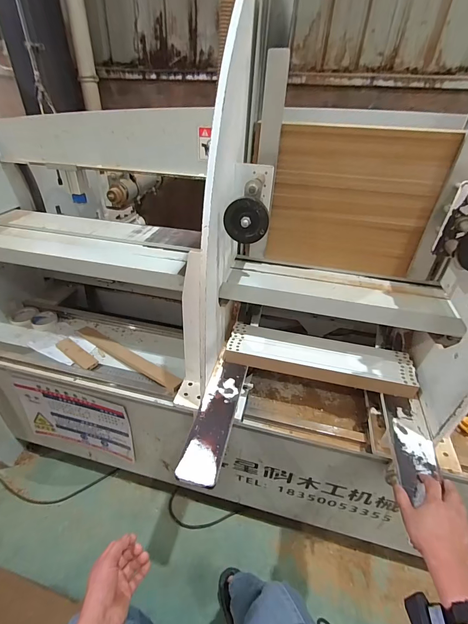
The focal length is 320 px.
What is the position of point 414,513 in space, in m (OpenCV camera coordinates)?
(0.276, 0.312, 0.496)

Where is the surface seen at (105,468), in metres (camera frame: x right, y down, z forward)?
(-0.494, 0.599, 1.162)

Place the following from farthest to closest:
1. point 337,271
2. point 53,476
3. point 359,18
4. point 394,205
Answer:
point 359,18, point 53,476, point 337,271, point 394,205

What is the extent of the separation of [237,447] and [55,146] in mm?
1002

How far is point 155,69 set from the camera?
2093 millimetres

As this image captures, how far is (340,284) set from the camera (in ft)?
2.430

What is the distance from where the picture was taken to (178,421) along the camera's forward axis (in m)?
0.895

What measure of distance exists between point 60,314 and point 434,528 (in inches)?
43.07

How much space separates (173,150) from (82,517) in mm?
1211

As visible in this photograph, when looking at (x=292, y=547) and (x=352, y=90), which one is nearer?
(x=292, y=547)

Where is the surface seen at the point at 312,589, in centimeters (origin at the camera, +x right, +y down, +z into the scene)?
(23.0, 82.3, 92.5)

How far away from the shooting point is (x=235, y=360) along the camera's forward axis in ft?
2.549

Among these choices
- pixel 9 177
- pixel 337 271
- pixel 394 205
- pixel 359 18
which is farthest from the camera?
pixel 359 18

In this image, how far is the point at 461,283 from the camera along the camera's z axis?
64.4 centimetres

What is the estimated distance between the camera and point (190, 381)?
0.795 m

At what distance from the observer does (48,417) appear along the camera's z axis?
1000 mm

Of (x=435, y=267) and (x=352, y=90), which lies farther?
(x=352, y=90)

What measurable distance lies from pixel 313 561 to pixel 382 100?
230.7 centimetres

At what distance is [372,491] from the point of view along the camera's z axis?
2.708 feet

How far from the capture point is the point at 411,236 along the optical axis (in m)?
0.711

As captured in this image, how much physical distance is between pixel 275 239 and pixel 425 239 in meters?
0.312

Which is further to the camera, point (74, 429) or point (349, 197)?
point (74, 429)

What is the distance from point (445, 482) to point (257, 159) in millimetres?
701
